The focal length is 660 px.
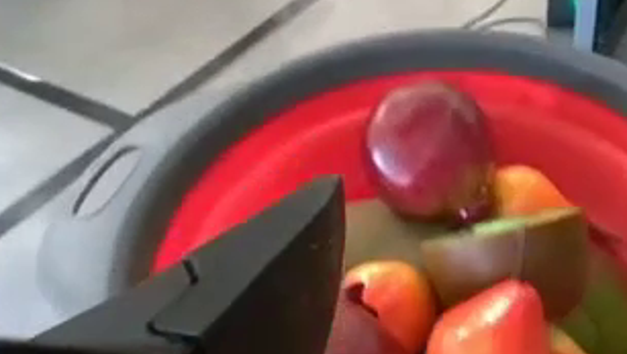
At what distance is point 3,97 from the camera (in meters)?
2.289

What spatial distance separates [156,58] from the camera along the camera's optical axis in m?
2.337

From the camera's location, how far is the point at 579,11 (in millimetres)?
1420

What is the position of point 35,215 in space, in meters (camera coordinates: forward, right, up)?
(1.852, -0.683, -0.089)

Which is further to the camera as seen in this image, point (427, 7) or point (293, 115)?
point (427, 7)

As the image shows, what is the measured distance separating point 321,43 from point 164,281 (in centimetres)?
222.1

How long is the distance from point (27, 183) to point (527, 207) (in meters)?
1.921

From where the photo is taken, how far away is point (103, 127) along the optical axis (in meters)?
2.084

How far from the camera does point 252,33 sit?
7.749 feet

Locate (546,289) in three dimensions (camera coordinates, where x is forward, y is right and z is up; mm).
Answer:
(180, 65, -32)

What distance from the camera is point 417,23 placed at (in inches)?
88.41

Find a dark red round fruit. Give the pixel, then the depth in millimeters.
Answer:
[429, 148], 210 millimeters

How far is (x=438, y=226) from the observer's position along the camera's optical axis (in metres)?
0.217

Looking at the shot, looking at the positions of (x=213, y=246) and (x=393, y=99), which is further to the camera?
(x=393, y=99)

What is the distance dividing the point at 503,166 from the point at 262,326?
0.195 metres

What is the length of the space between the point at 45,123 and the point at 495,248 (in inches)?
84.30

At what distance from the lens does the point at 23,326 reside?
5.207 ft

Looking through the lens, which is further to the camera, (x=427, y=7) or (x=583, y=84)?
(x=427, y=7)
